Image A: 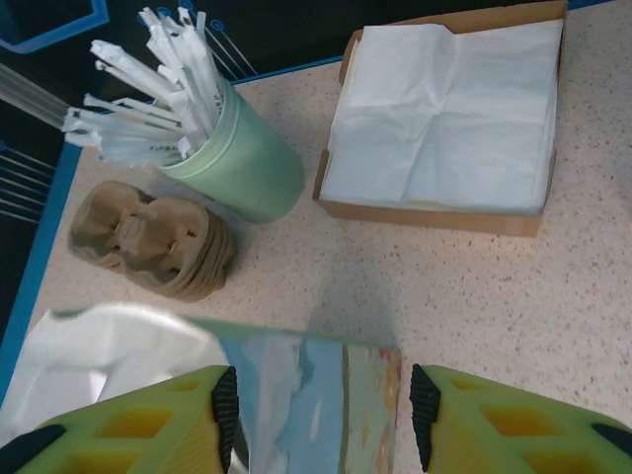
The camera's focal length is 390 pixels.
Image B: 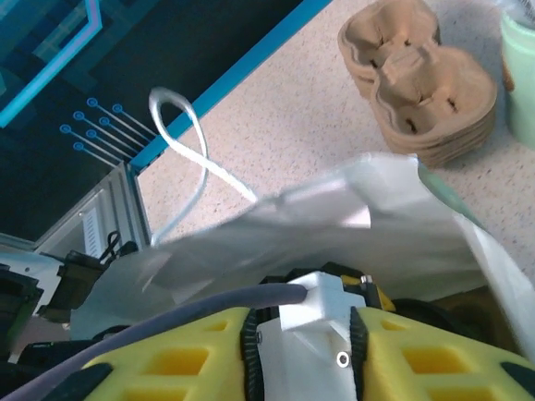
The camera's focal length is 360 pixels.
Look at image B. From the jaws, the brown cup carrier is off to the right as seen in the photo.
